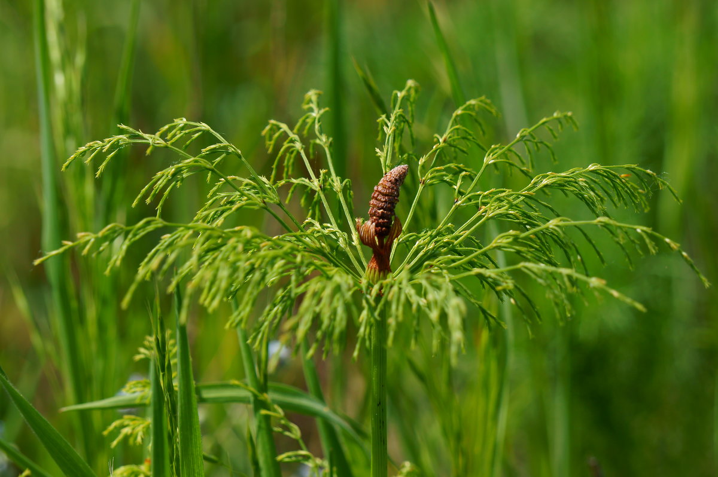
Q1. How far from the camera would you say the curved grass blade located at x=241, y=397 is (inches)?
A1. 10.8 in.

